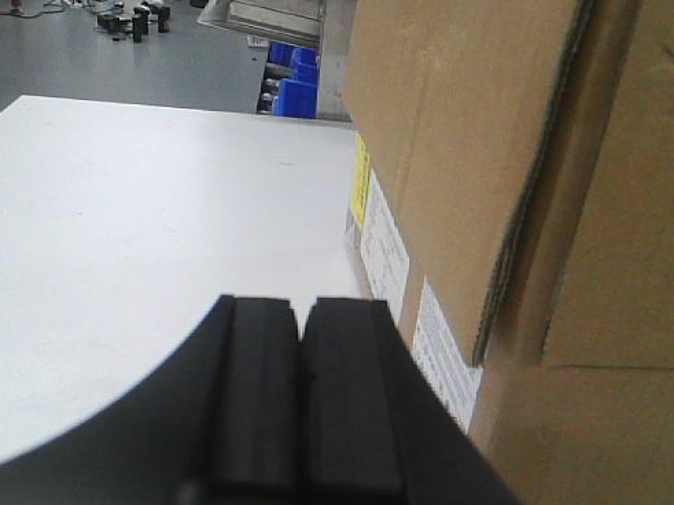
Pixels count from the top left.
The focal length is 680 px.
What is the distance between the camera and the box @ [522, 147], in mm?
183 mm.
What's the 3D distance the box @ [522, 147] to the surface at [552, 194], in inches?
0.6 in.
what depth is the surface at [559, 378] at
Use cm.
20.1 cm.
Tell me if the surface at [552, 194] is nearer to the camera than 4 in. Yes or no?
No.
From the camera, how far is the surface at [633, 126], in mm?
166 mm.
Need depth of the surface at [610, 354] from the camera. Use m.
0.199 m.
